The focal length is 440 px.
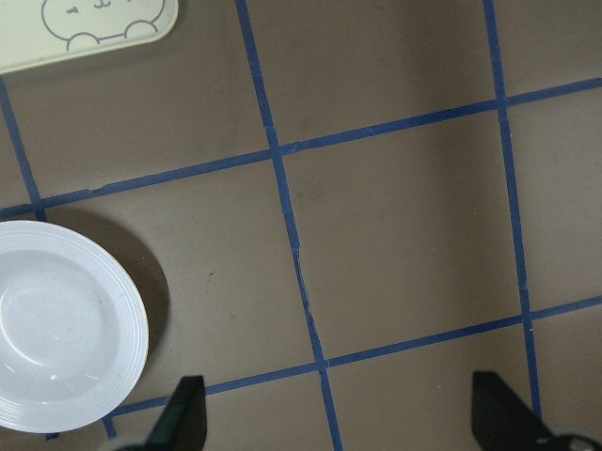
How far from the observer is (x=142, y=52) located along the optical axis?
1.377 feet

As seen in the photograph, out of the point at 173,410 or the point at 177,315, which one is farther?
the point at 177,315

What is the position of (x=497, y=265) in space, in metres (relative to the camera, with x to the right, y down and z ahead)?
(0.212, 0.044, 0.479)

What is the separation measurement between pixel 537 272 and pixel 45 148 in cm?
53.1

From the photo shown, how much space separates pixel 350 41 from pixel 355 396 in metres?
0.380

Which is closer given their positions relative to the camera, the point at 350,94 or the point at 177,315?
the point at 350,94

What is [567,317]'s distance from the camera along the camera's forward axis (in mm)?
494

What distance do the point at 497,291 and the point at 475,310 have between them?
31 mm

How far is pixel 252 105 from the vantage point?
43.5cm

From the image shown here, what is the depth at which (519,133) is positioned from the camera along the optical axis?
45.5 centimetres

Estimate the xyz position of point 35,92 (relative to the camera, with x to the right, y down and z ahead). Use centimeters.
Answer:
(-25.9, -12.9, 42.1)

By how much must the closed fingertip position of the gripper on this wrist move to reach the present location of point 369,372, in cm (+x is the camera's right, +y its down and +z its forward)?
(6.3, 10.8, 33.2)

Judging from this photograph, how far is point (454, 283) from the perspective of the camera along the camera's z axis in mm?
479

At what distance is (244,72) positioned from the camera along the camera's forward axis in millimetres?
429

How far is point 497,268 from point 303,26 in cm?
32.5

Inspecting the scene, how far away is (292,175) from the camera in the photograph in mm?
449

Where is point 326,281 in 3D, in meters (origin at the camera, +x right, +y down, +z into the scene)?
(0.026, 0.060, 0.470)

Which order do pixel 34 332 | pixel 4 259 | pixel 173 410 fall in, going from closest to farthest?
1. pixel 173 410
2. pixel 4 259
3. pixel 34 332

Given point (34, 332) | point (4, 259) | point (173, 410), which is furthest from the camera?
point (34, 332)

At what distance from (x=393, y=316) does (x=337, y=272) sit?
81mm

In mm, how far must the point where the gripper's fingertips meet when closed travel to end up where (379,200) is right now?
317

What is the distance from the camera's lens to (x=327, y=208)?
1.499 ft

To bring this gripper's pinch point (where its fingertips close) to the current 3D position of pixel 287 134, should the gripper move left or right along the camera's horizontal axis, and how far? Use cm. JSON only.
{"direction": "left", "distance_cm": 2.8}

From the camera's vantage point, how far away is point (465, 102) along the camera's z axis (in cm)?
44.6

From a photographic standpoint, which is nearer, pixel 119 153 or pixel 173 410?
pixel 173 410

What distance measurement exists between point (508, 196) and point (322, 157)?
0.669 feet

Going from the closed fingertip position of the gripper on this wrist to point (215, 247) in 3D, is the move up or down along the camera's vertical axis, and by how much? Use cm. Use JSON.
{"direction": "up", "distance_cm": 3.5}
